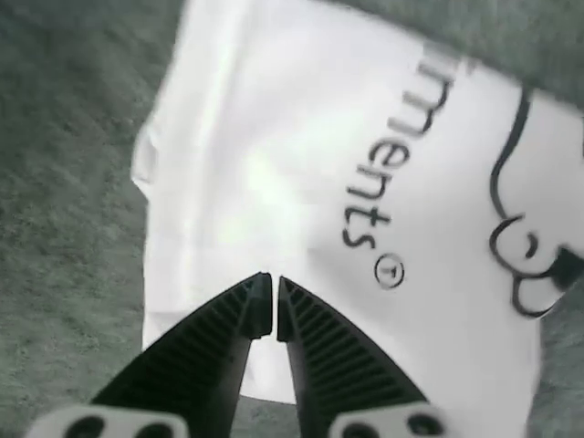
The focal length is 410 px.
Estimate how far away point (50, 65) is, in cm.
14.4
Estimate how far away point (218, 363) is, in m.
0.092
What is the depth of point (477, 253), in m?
0.165
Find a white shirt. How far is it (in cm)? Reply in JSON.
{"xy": [301, 164], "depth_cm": 15.0}
